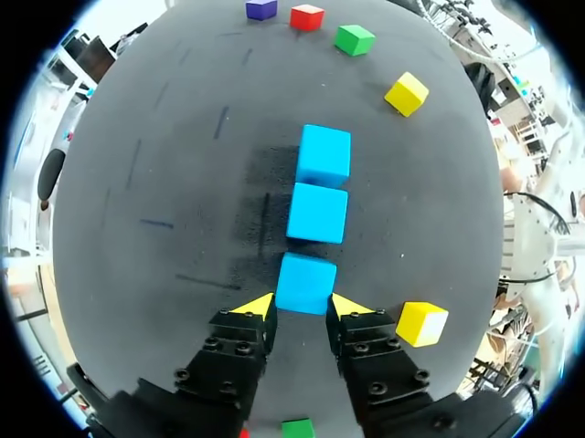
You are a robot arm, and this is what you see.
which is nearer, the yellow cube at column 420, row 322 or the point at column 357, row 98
the yellow cube at column 420, row 322
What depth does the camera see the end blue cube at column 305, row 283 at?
around 10 centimeters
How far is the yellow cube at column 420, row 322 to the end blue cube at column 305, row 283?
around 10 centimeters
